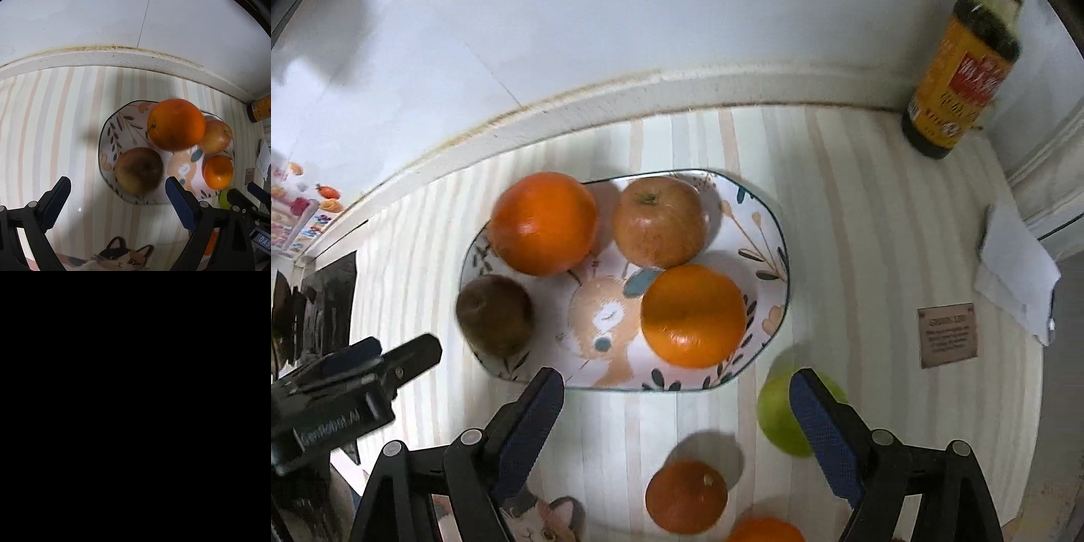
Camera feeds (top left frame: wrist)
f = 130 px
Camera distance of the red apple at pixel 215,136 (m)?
Roughly 0.149 meters.
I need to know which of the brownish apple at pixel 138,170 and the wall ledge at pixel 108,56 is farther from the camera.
Looks like the wall ledge.
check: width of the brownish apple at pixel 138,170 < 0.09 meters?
yes
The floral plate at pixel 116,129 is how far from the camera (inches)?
Around 7.4 inches.
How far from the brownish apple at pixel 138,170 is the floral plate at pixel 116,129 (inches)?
Best guess: 3.0 inches.
